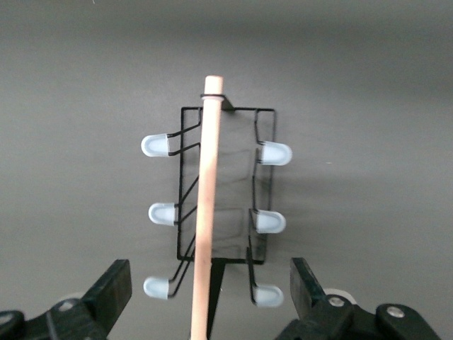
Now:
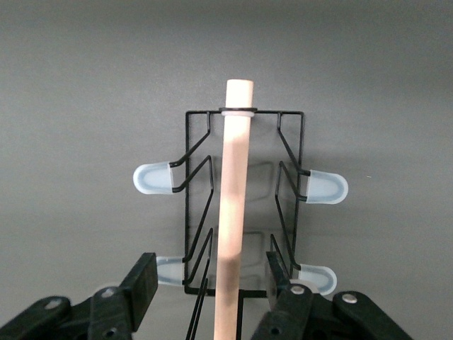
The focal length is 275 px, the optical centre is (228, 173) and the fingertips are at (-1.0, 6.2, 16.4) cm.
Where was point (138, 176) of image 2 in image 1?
[144, 144]
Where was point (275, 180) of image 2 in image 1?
[253, 164]
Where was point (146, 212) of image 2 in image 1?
[146, 191]
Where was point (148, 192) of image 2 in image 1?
[151, 155]
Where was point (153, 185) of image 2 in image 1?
[154, 150]
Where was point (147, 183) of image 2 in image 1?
[151, 148]
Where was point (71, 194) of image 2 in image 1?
[85, 175]
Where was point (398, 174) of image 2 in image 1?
[352, 161]
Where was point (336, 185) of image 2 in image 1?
[283, 151]
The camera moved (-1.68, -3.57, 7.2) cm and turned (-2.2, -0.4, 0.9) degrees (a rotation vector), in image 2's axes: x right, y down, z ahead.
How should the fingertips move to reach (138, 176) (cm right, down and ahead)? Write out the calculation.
Same point in image 1: (144, 144)
Lens distortion: small
With the camera's turn undone = (144, 144) rotated by (2.2, 0.4, -0.9) degrees = (145, 135)
Disparity in y = 135 - 176 = -41 px
Pixels from centre = 135 - 173 = -38 px
Depth = (focal length * move down - pixels from centre * move ahead) / disparity = (275 * (-3.57) - (-38) * 7.2) / (-41) = (-981.75 - (-273.6)) / (-41) = -708.15 / (-41) = 17.3 cm
Right of the camera = (x - centre x) * depth / focal length = (138 - 228) * 17.3 / 275 = -5.7 cm
Down from the camera = (y - centre y) * depth / focal length = (176 - 173) * 17.3 / 275 = 0.2 cm
From the fingertips = (right, down, depth) - fingertips = (-5.7, 0.2, 17.3) - (-1.0, 6.2, 16.4) = (-4.7, -6.0, 0.9) cm
If I closed now, would that point be between the fingertips? no
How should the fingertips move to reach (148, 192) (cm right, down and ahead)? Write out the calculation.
Same point in image 1: (151, 155)
Lens distortion: small
With the camera's turn undone = (151, 155) rotated by (2.2, 0.4, -0.9) degrees = (152, 146)
Disparity in y = 146 - 192 = -46 px
Pixels from centre = 146 - 173 = -27 px
Depth = (focal length * move down - pixels from centre * move ahead) / disparity = (275 * (-3.57) - (-27) * 7.2) / (-46) = (-981.75 - (-194.4)) / (-46) = -787.35 / (-46) = 17.1 cm
Right of the camera = (x - centre x) * depth / focal length = (148 - 228) * 17.1 / 275 = -5.0 cm
Down from the camera = (y - centre y) * depth / focal length = (192 - 173) * 17.1 / 275 = 1.2 cm
From the fingertips = (right, down, depth) - fingertips = (-5.0, 1.2, 17.1) - (-1.0, 6.2, 16.4) = (-4.0, -5.0, 0.7) cm
If I closed now, would that point be between the fingertips? no
